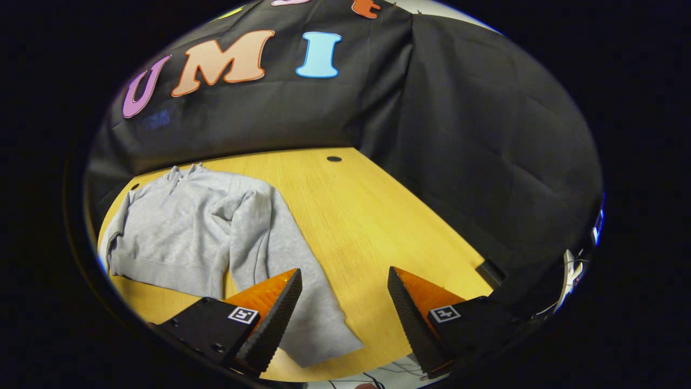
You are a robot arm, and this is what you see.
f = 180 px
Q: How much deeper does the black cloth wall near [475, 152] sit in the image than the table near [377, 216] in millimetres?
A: 141 millimeters
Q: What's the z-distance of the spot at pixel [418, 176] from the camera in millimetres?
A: 775 millimeters
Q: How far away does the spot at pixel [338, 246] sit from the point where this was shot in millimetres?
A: 285 millimeters
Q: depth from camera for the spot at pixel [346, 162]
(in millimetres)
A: 599 millimeters
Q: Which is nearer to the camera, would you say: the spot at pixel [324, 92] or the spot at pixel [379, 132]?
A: the spot at pixel [324, 92]
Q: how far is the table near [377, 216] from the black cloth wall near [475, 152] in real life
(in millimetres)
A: 511 millimeters
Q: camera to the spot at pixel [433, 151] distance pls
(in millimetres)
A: 667 millimeters
